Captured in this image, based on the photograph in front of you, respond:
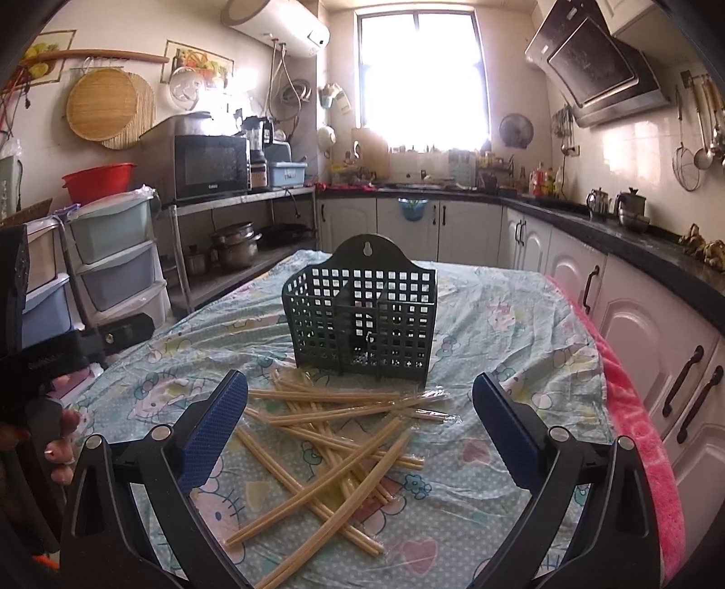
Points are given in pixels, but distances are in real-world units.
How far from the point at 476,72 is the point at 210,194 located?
2.321 metres

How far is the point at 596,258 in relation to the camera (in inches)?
19.64

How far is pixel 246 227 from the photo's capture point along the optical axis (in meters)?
1.229

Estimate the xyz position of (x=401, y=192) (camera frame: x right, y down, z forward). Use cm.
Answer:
(26.3, -66.9, 167.0)

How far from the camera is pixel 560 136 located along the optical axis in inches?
55.56

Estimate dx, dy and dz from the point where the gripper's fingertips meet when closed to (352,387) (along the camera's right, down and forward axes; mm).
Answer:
(-11, 70, 193)

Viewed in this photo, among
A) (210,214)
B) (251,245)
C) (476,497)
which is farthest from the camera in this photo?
(210,214)

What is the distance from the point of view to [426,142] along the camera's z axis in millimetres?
2032

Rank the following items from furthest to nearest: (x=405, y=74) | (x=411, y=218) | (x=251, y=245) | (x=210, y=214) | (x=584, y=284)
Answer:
1. (x=405, y=74)
2. (x=411, y=218)
3. (x=210, y=214)
4. (x=251, y=245)
5. (x=584, y=284)

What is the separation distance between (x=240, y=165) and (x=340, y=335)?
42.61 inches

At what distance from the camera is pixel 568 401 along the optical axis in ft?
0.829

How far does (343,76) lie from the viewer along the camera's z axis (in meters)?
1.904

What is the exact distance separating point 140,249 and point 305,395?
32.33 inches

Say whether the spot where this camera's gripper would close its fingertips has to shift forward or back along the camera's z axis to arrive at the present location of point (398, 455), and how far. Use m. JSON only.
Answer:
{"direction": "forward", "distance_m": 0.081}

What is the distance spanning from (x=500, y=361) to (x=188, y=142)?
1.156m

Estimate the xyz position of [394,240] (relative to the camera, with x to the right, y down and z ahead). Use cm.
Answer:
(22.9, -38.3, 181.5)

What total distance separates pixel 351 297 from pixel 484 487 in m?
0.272

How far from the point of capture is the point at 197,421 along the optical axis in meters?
0.071

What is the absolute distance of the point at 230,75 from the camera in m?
1.208

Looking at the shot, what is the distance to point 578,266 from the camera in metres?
0.599

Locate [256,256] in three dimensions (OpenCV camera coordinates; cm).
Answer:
(-52.4, -21.1, 132.5)

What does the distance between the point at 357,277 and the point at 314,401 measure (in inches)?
6.56

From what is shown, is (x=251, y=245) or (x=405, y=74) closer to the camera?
(x=251, y=245)

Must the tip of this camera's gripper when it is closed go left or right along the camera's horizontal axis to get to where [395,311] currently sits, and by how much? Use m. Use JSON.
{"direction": "right", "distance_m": 0.036}

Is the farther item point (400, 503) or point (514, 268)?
point (514, 268)

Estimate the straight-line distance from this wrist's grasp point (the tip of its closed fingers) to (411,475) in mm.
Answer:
147

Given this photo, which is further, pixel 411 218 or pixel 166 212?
pixel 411 218
